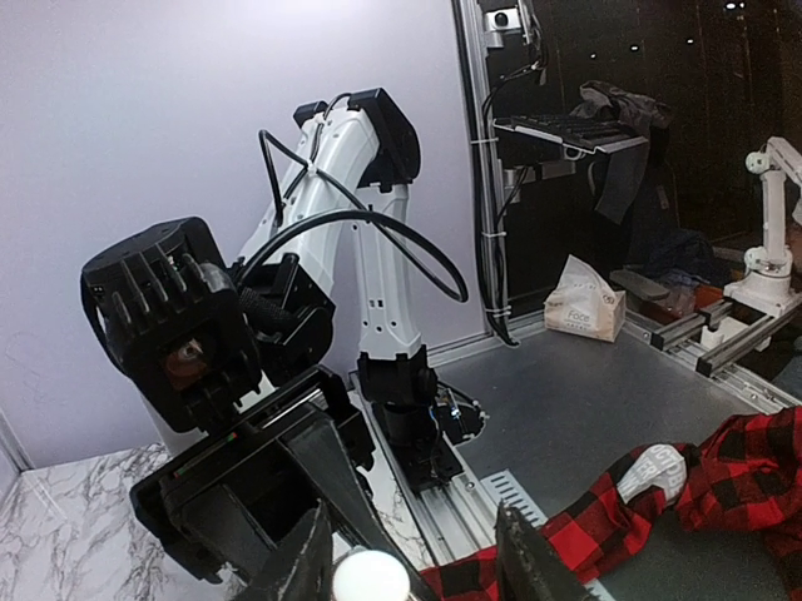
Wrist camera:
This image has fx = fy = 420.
side shift to align with the white cap @ (371, 575)	Left: 0.8 centimeters
